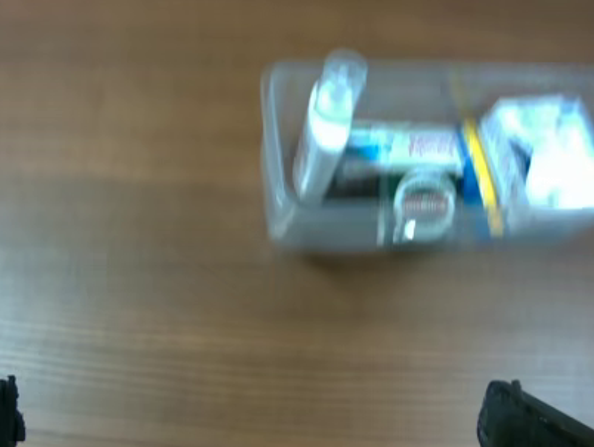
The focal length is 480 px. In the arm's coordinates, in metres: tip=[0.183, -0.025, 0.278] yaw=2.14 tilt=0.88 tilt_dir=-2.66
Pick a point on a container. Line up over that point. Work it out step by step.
Container: at (455, 98)
Going straight down, the gripper lands at: (205, 437)
Gap right in the picture ≈ 0.205 m
Gap up in the picture ≈ 0.277 m
Picture right, in the arm's axes = (cos(yaw), sin(yaw)) = (cos(2.14), sin(2.14)) = (-0.539, 0.842)
Picture up, in the arm's axes = (-sin(yaw), cos(yaw)) = (-0.842, -0.539)
Move = gap right × picture right + gap up × picture up = 0.205 × (-0.539, 0.842) + 0.277 × (-0.842, -0.539) = (-0.344, 0.023) m
Target = tip + move = (0.183, -0.025) + (-0.344, 0.023) = (-0.161, -0.002) m
Length of the move = √((-0.344)² + 0.023²) = 0.345 m
Already lined up (within 0.02 m)? 0.345 ≥ 0.02, so no
